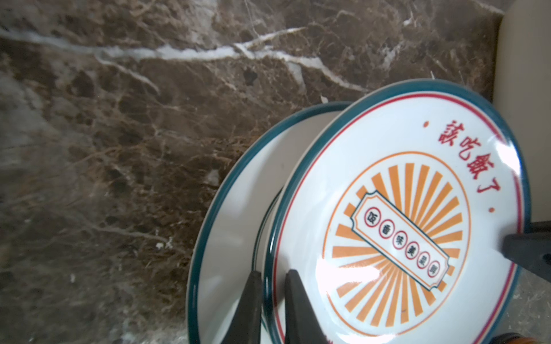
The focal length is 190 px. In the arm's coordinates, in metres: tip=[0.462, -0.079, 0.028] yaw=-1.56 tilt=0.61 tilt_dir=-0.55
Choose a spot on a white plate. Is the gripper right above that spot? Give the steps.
White plate: pixel (255, 179)
Spot straight below the gripper: (271, 283)
Offset right in the image ≈ -0.007 m
Offset up in the image ≈ 0.047 m
Image right, in the arm's axes = (cos(yaw), sin(yaw)) = (cos(-1.56), sin(-1.56)) = (0.011, -1.000)
Image up, in the arm's axes = (-sin(yaw), cos(yaw)) = (1.000, 0.011)
Move = offset right × image right + offset up × image up = -0.007 × (0.011, -1.000) + 0.047 × (1.000, 0.011) = (0.047, 0.008) m
Goal = tip + move = (0.462, -0.079) + (0.047, 0.008) = (0.509, -0.071) m
Distance to move = √(0.047² + 0.008²) = 0.048 m
Lined up (within 0.02 m)? 0.048 ≥ 0.02, so no
